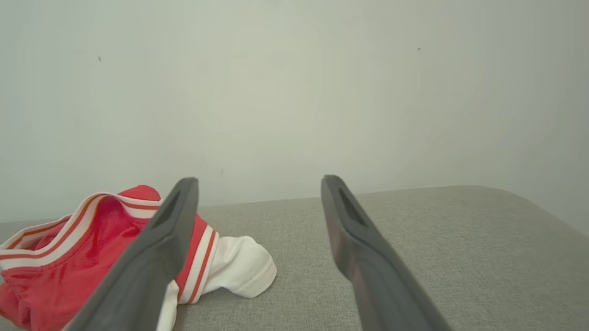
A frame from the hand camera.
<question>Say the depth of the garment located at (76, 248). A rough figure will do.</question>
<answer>23 centimetres</answer>
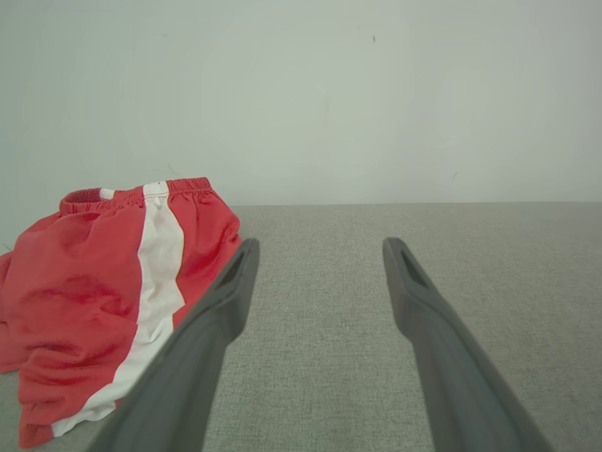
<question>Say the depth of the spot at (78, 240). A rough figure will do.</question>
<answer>27 centimetres</answer>
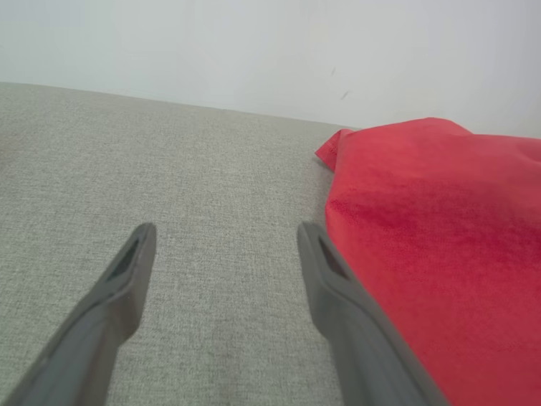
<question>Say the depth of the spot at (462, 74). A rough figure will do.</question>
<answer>65 centimetres</answer>
